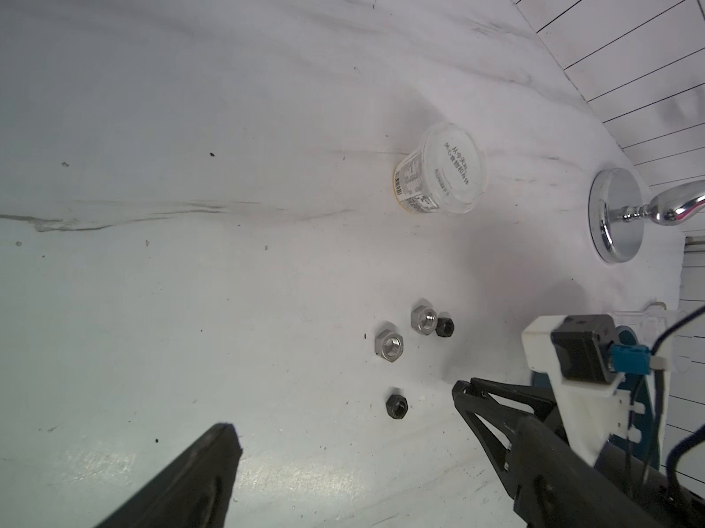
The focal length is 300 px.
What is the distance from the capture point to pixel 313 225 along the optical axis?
0.246 metres

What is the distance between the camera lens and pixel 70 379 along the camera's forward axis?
0.584 feet

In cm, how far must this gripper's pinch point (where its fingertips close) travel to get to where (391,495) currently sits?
23.7

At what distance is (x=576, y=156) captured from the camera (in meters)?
0.442

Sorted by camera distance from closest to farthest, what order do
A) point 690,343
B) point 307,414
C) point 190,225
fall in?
point 190,225 < point 307,414 < point 690,343

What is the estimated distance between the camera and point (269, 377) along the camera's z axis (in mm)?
227

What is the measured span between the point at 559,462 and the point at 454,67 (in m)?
0.364

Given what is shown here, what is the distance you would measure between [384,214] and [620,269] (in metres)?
0.498

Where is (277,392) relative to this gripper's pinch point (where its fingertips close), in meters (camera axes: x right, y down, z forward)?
(-0.062, 0.041, 0.135)

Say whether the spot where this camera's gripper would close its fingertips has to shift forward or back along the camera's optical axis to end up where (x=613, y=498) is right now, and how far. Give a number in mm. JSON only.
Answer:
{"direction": "back", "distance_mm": 36}

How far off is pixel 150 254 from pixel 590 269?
0.566 meters

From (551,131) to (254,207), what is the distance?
1.403ft

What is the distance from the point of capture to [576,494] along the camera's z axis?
2.44 inches

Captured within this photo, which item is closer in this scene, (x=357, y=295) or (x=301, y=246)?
(x=301, y=246)

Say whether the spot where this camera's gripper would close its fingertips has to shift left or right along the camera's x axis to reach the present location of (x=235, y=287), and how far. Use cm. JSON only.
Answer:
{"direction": "left", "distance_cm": 8.9}

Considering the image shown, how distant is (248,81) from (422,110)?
0.555 feet

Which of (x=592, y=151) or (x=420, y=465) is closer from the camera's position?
(x=420, y=465)

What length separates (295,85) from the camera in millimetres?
243

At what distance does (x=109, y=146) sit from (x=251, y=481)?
23.0cm

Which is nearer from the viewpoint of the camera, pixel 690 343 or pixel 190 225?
pixel 190 225

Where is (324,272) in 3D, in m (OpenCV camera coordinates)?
(-0.023, 0.007, 0.249)

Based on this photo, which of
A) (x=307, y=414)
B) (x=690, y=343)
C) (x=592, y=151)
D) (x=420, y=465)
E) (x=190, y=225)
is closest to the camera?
(x=190, y=225)

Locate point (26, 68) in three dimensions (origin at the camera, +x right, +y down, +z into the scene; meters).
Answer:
(-0.178, -0.100, 0.173)

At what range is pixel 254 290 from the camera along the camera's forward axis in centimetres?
22.4

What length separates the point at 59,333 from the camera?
0.579 ft

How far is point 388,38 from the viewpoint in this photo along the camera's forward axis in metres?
0.285

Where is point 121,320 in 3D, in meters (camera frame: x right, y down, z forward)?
(-0.141, 0.032, 0.189)
